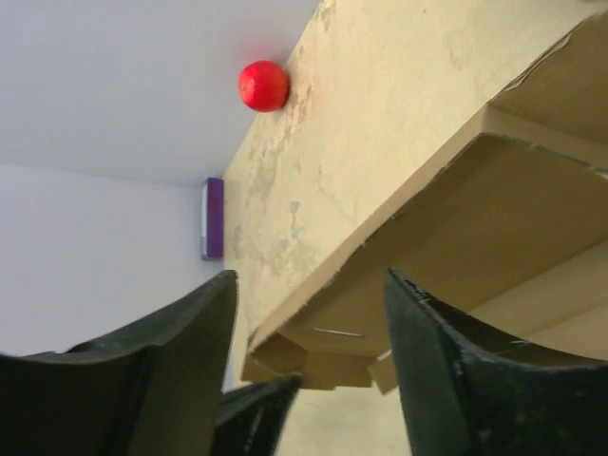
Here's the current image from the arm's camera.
How much farther off is point x=289, y=252 than point x=574, y=279 (cm)? A rough figure will do. Tell me briefly.
The difference in camera distance, point x=289, y=252 minus point x=574, y=279, is 34 centimeters.
How much farther off is point x=55, y=46 than point x=511, y=332 (cm)? A rough figure will do. Tell me briefly.
The difference in camera distance, point x=55, y=46 minus point x=511, y=332, is 28 centimeters.
How much farther off is point x=94, y=45 than point x=205, y=390 (cm)? A rough figure will do. Tell me briefly.
The difference in camera distance, point x=94, y=45 minus point x=205, y=390, is 43 centimeters.
Is it more than 10 centimeters from the camera to point x=151, y=360? Return a boolean.
false
Measure point x=94, y=45 to point x=205, y=390, straight line. I need it in cm. A rough figure will do. Tell me briefly.
Measured in 3D, the distance from point x=94, y=45 to point x=205, y=390 is 60 centimeters.
